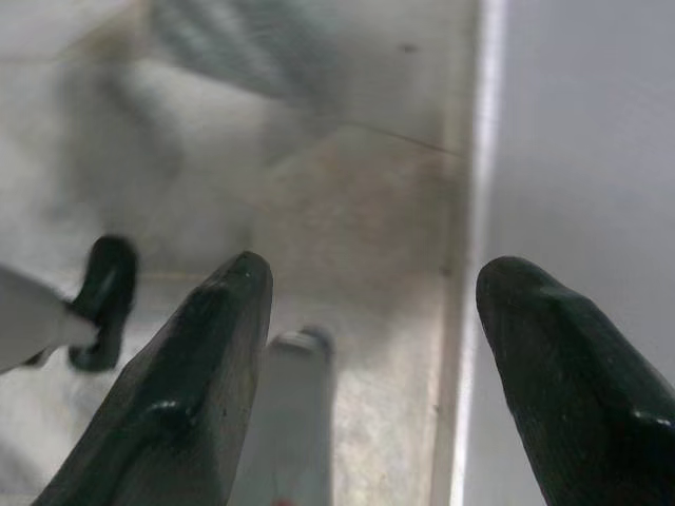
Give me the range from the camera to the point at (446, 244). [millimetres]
627 millimetres.
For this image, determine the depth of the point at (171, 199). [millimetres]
613 millimetres.
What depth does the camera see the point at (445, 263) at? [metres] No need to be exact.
0.62 metres.
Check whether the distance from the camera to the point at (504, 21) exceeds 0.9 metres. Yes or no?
No.
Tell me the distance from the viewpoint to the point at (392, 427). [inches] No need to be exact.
24 inches.
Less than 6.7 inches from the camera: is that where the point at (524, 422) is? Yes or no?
Yes.
